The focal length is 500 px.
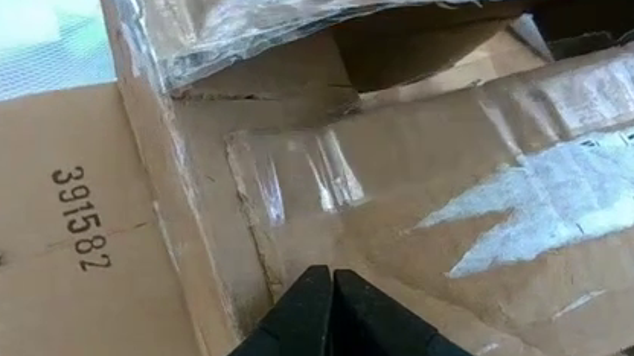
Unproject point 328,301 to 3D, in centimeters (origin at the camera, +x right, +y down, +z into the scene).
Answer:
(0.2, 2.2, 8.5)

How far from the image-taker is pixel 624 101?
0.159m

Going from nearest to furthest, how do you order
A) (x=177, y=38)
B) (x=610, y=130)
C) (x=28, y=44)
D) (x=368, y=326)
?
(x=368, y=326) < (x=177, y=38) < (x=610, y=130) < (x=28, y=44)

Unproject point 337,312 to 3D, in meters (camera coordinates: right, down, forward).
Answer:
(0.004, 0.025, 0.089)

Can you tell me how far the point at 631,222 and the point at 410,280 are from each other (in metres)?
0.067

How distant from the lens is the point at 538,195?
0.457 ft

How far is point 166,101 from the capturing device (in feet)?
0.391

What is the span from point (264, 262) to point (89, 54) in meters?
0.271

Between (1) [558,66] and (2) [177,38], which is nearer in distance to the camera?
(2) [177,38]

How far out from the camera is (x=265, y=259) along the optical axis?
0.374 ft

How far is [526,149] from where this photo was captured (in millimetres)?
146

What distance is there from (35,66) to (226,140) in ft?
0.820

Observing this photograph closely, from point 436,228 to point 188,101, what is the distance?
0.232 feet

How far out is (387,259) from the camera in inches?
4.83

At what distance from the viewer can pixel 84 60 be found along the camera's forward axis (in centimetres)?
31.9

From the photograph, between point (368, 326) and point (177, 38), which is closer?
point (368, 326)

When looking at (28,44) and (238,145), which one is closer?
(238,145)

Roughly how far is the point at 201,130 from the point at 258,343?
0.066 meters

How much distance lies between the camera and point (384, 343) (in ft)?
0.229

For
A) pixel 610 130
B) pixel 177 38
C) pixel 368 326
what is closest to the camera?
pixel 368 326

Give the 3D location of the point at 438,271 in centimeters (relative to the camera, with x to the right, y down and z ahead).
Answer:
(3.0, 2.3, 12.3)

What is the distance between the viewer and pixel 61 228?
0.139m

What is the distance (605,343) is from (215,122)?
111mm
